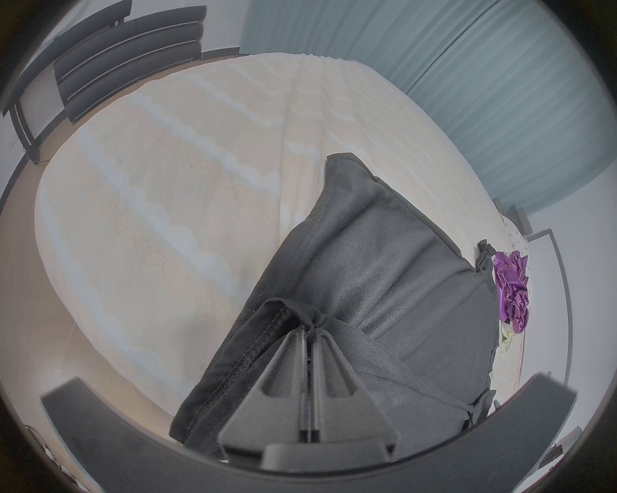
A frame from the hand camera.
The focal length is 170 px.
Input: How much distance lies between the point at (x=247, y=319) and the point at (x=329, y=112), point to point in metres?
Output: 0.292 m
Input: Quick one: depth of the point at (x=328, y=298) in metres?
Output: 0.117 m
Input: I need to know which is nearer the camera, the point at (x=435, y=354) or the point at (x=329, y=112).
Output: the point at (x=435, y=354)
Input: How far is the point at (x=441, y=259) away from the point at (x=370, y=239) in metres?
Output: 0.138 m
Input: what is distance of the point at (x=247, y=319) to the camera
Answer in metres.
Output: 0.090 m
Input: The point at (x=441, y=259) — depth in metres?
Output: 0.194 m
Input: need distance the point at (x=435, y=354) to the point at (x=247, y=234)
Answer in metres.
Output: 0.223 m
